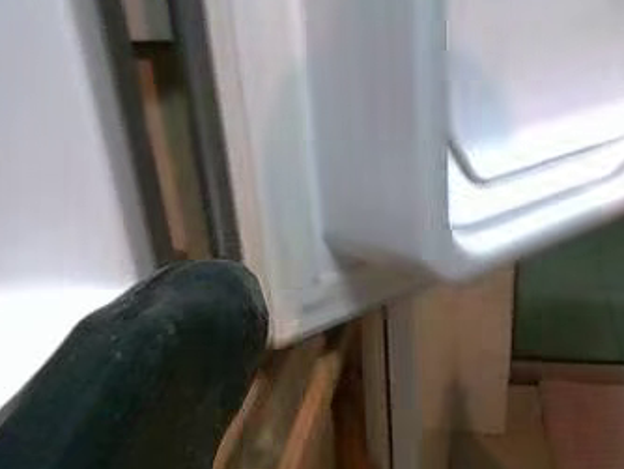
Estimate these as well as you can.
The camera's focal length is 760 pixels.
1. Please tell me the depth of the surface at <240, 243> as seen from the camera. Give it in inches. Reply in plain English.
The z-distance from the camera to the surface at <240, 243> is 12.6 inches.
2. Please tell me the depth of the surface at <47, 400> as seen from the camera. Give it in inches. Reply in plain English.
The z-distance from the camera to the surface at <47, 400> is 2.7 inches.
3. Please tell me the depth of the surface at <501, 90> as seen from the camera. Give it in inches. Reply in plain English.
The z-distance from the camera to the surface at <501, 90> is 11.8 inches.
4. Please tell me the depth of the surface at <538, 167> as seen from the camera. Give it in inches. Reply in plain English.
The z-distance from the camera to the surface at <538, 167> is 12.1 inches.
